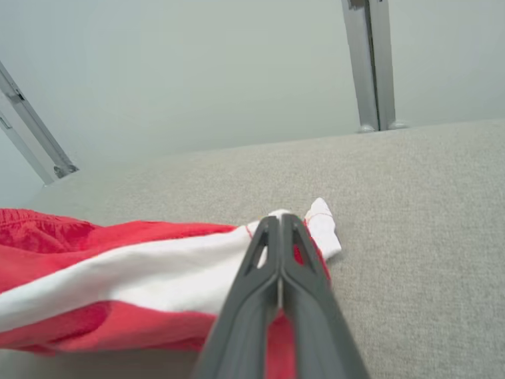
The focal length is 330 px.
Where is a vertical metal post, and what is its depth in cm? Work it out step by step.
Pixel: (368, 46)
Edges: (349, 46), (390, 41)
Size in the image = √((390 − 349)² + (46 − 41)²) = 41 px
True size ≈ 7.4 cm
Distance from the camera = focal length × true size ÷ size in the image = 330 × 7.4 ÷ 41 = 59.6 cm
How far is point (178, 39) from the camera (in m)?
0.71
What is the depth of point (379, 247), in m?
0.25
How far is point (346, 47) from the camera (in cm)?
62.1
